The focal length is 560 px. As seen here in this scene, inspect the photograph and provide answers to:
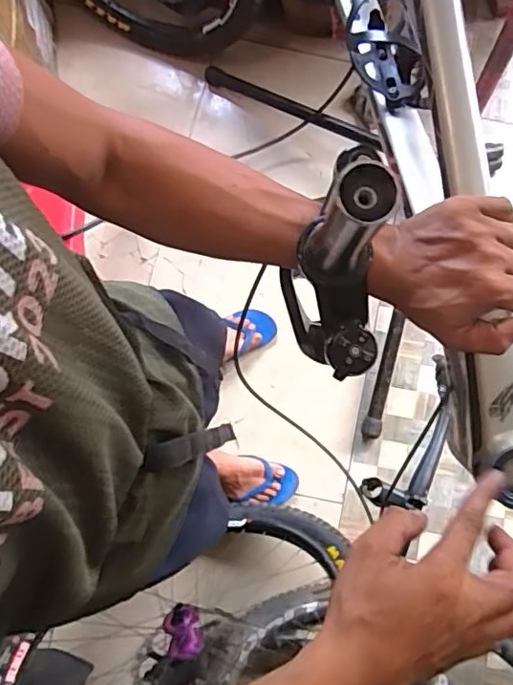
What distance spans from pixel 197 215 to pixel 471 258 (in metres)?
0.206

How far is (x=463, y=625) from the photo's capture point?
14.33 inches

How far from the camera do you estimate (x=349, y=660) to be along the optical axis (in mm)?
355

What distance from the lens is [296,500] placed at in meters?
1.388

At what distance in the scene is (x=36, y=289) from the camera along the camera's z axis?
0.319 meters

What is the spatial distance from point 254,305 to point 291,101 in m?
0.556

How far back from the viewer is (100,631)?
44.64 inches

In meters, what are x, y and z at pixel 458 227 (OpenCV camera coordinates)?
(0.150, -0.086, 0.388)

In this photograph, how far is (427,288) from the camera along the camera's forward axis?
405 mm

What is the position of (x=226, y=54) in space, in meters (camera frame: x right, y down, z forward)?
(-0.076, -0.837, 1.582)

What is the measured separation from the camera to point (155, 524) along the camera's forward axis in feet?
1.855

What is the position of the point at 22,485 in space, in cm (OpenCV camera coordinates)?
(-10.9, 6.6, 29.9)

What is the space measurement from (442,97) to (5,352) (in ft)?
1.142

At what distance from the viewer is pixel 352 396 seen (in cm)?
141.4

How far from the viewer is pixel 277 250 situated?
0.439 metres
